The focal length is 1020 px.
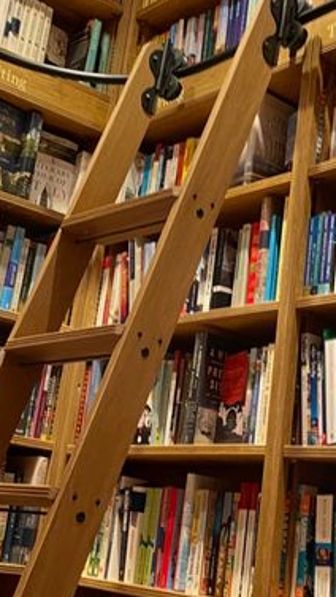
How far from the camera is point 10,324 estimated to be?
9.36 ft

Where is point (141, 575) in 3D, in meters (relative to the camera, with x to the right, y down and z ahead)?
(-0.06, 0.64, 2.43)

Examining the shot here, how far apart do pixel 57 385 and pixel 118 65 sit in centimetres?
98

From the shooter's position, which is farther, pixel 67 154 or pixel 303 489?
pixel 67 154

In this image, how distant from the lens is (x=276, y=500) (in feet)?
6.77

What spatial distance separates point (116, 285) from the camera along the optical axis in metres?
2.78

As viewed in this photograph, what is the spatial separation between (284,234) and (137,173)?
77 centimetres

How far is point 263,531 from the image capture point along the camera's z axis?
2066 millimetres

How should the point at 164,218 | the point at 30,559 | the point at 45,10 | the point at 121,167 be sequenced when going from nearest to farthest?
the point at 30,559 → the point at 164,218 → the point at 121,167 → the point at 45,10

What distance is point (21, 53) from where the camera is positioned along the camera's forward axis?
2899 mm

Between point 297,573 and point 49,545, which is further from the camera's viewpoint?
point 297,573

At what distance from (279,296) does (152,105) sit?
0.52m

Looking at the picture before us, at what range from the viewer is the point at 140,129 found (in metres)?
2.26

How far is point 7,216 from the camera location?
114 inches

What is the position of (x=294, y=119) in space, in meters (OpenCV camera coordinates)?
(0.30, -0.43, 2.44)

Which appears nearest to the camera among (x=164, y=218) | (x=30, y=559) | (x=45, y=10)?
(x=30, y=559)

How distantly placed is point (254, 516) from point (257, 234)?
654 millimetres

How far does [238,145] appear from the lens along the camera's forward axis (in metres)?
1.92

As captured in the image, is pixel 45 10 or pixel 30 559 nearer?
pixel 30 559

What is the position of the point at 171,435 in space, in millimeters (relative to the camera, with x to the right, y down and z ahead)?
(10, 321, 2439)

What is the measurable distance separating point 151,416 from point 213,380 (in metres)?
0.21

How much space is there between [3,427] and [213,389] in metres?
0.64

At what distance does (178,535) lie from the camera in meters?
2.36
